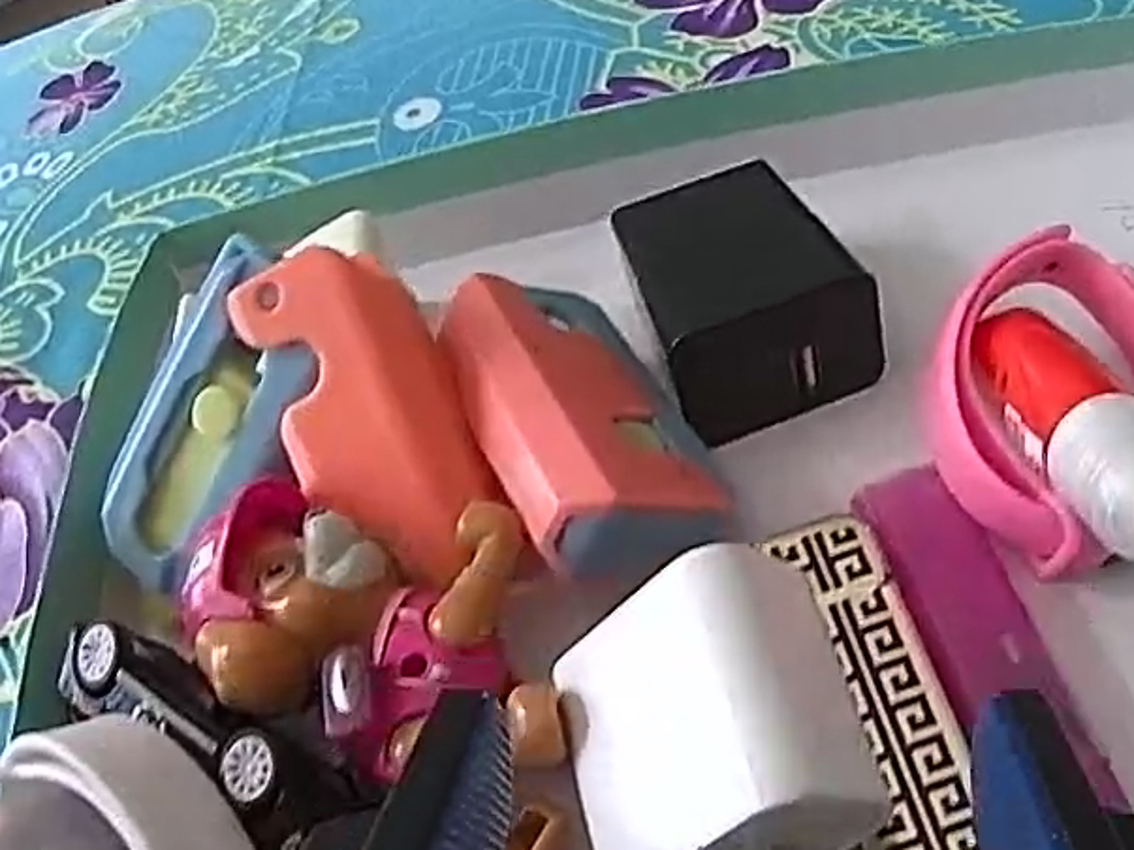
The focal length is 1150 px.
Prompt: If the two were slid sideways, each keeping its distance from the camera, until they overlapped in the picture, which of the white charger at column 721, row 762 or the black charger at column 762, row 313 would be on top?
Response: the white charger

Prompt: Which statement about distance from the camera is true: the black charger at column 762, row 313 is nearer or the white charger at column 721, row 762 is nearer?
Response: the white charger is nearer

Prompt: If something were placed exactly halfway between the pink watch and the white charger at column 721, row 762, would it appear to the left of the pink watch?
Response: yes

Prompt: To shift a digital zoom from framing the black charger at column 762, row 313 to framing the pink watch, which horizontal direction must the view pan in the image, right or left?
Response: right

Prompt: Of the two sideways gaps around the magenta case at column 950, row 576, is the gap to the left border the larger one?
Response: yes

